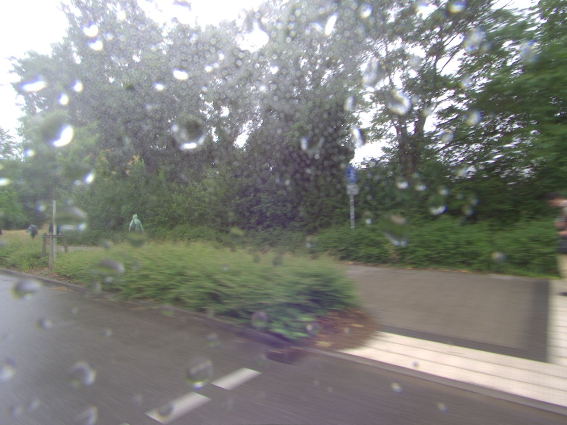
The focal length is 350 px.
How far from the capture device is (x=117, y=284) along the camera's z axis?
714 cm

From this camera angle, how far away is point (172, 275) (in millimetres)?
6235

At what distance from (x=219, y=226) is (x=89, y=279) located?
25.6 ft

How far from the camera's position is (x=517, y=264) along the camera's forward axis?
28.2 feet

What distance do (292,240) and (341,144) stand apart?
5.97m

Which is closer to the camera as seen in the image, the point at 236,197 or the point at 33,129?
the point at 33,129

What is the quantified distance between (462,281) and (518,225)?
2777mm

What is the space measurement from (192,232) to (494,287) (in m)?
11.8

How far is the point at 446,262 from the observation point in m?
9.46

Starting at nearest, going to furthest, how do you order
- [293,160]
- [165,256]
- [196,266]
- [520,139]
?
[196,266] < [165,256] < [520,139] < [293,160]

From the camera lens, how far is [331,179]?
13452 mm

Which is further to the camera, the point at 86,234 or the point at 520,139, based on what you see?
the point at 86,234

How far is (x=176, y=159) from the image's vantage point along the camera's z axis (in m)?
29.7

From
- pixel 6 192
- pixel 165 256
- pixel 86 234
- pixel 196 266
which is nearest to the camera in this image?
pixel 196 266

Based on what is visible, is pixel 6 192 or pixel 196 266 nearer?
pixel 196 266

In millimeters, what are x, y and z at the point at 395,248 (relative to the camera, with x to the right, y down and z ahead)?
(3202, 1002, 10073)

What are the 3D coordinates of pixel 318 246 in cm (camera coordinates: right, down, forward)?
(115, 110, 1164)

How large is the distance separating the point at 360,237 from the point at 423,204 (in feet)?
7.60

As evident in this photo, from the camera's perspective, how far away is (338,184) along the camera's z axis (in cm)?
1344

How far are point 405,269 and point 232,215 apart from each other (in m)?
7.83

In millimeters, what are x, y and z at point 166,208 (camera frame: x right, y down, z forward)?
(-6188, -193, 18104)

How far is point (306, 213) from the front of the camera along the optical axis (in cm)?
1444

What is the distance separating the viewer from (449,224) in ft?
31.9
